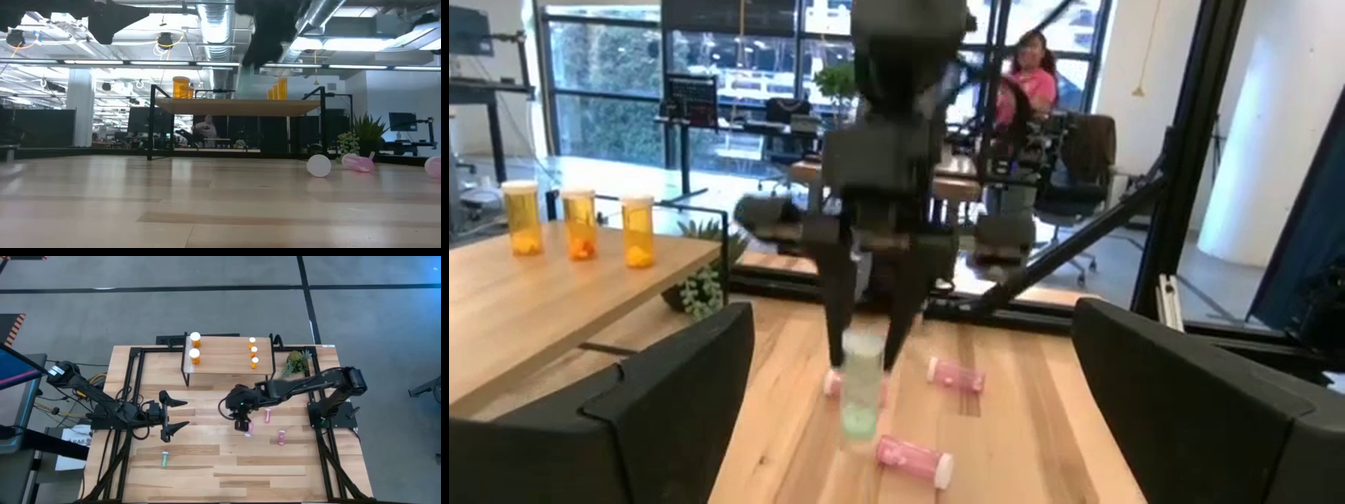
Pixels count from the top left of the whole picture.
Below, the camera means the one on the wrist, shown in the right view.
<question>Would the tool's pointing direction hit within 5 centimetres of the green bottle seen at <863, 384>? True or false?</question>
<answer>False.</answer>
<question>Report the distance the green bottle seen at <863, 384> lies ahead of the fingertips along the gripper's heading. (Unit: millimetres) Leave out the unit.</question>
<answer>138</answer>
